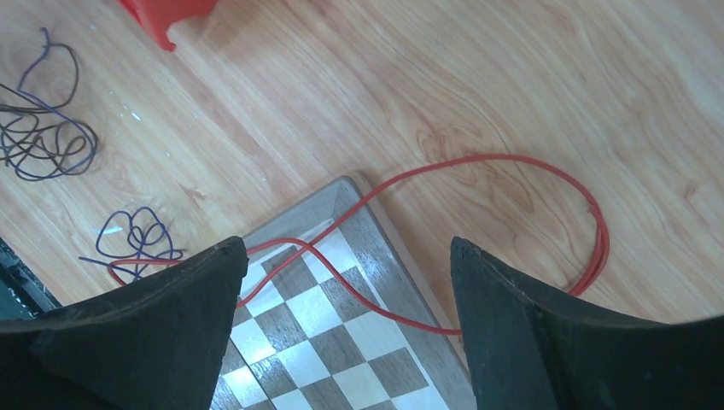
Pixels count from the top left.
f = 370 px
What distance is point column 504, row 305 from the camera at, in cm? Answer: Roughly 8.9 cm from the viewpoint.
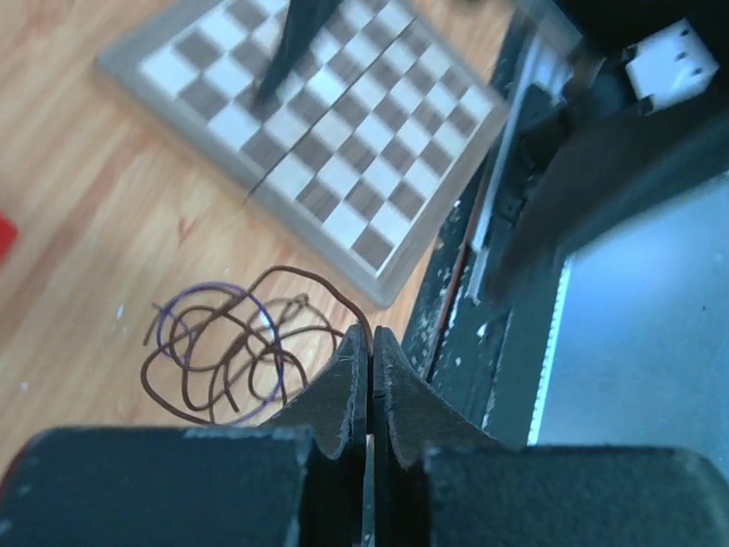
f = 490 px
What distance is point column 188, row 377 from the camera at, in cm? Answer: Roughly 35.1 cm from the viewpoint.
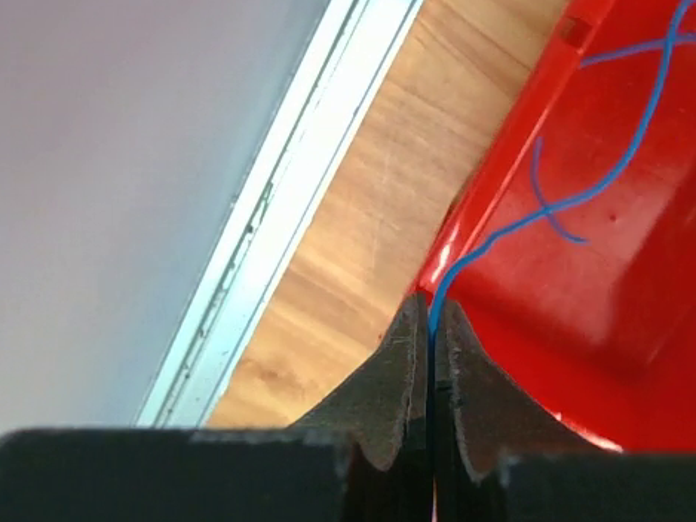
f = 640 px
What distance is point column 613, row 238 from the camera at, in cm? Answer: Roughly 25.2 cm from the viewpoint.
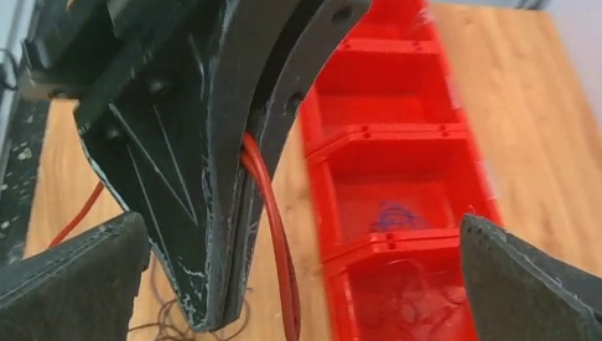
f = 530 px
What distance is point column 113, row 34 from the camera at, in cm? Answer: Roughly 16.3 cm from the viewpoint.
